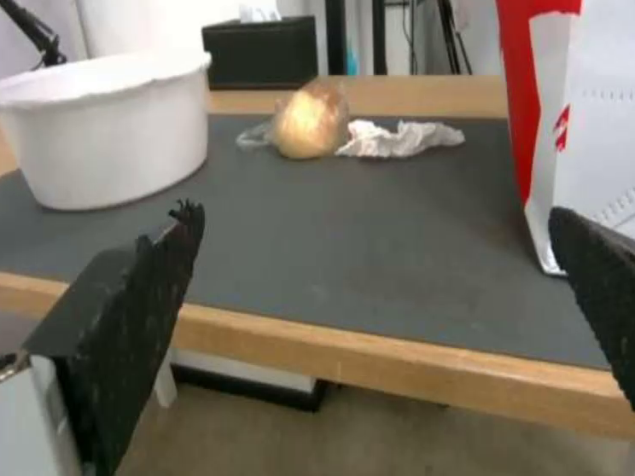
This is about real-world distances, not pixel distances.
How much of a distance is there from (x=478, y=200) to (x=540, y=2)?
0.498 feet

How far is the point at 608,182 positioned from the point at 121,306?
275 mm

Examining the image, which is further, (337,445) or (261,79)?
(337,445)

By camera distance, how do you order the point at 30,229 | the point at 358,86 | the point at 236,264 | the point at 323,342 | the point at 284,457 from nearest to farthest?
the point at 323,342 < the point at 236,264 < the point at 30,229 < the point at 358,86 < the point at 284,457

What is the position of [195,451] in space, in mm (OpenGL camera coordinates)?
(-336, -446, -1193)

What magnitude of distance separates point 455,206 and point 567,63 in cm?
14.6

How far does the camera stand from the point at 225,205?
0.421m

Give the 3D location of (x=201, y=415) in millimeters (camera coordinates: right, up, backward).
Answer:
(-346, -400, -1292)

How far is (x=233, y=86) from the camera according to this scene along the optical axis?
881mm

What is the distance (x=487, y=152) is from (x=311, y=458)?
0.867 metres

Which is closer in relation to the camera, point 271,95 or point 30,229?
point 30,229

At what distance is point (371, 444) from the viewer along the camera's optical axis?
44.89 inches

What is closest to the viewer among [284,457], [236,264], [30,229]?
[236,264]

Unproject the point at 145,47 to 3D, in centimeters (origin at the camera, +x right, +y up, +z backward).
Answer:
(-43.5, 36.5, -106.8)

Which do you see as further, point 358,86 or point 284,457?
point 284,457

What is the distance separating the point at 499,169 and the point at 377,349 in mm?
257

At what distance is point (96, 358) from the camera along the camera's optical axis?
0.077 m

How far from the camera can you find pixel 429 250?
0.325 metres

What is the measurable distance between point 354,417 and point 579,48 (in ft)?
3.571

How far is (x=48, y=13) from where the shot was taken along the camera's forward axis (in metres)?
1.083

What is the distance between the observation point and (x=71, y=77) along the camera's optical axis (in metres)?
0.542

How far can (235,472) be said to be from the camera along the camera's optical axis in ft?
3.706

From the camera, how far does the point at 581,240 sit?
0.341ft
